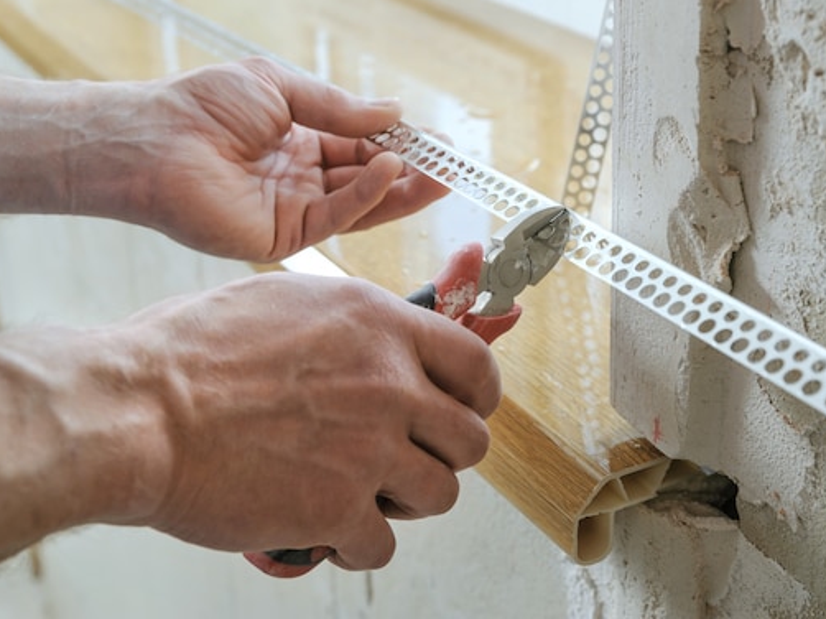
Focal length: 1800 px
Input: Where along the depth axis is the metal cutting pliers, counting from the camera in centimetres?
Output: Somewhere near 65.1 cm.
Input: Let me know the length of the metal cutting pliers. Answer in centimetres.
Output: About 16.5 cm.
